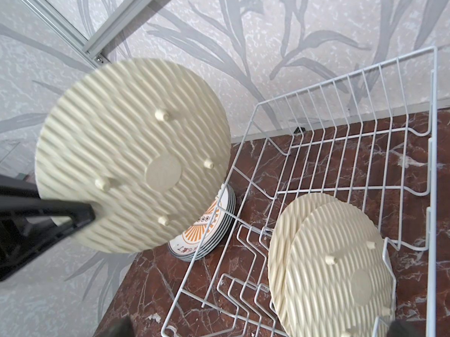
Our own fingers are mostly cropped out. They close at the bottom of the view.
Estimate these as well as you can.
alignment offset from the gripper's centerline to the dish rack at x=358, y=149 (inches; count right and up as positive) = 7, -3
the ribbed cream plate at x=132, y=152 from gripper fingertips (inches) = 7
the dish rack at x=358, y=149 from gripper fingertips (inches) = 18
